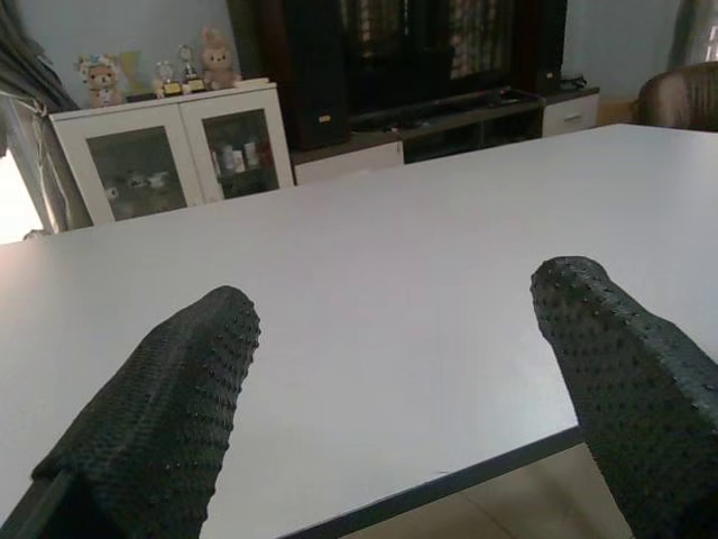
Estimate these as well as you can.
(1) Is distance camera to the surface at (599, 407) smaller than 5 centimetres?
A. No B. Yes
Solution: A. No
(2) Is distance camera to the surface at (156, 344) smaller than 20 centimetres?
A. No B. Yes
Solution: B. Yes
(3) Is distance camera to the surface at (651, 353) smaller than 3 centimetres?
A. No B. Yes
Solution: A. No
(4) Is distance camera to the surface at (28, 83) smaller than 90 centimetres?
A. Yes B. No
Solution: B. No
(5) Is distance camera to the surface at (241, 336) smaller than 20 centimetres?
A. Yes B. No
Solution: A. Yes
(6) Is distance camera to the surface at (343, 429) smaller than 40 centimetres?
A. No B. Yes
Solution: B. Yes
